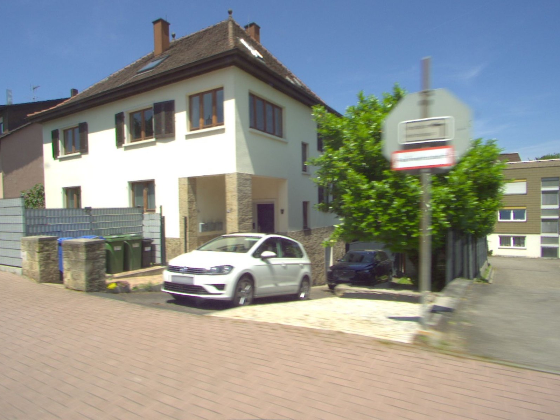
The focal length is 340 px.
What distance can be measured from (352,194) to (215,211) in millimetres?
6199

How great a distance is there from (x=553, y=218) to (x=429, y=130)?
42.5 m

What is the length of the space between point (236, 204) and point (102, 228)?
4187 millimetres

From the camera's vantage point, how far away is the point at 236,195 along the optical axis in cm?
1102

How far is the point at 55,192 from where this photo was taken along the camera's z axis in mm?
16428

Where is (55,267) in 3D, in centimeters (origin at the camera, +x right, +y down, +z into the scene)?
(-525, 130, 769)

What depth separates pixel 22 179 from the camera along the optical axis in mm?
20359

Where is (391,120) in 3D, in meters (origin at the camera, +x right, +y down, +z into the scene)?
(1.31, -1.01, 4.16)

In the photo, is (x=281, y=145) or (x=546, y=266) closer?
(x=281, y=145)

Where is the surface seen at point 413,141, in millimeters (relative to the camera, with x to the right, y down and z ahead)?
(1499, -737, 3990)

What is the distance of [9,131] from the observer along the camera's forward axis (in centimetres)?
2097

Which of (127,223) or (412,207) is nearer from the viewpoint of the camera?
(412,207)

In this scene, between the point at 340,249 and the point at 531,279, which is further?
the point at 531,279

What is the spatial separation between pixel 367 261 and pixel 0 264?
13.3m

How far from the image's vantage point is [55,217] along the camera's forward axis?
9.01 meters

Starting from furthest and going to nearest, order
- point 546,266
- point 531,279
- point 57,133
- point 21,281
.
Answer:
1. point 546,266
2. point 531,279
3. point 57,133
4. point 21,281

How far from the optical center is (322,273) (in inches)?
674

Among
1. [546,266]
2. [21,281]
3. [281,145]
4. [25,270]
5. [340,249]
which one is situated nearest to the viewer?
[21,281]

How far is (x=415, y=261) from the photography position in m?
10.5

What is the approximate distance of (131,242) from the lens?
33.8 ft

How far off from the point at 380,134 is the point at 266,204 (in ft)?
22.6

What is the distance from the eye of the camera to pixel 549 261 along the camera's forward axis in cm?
3561

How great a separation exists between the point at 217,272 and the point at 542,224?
42400 millimetres
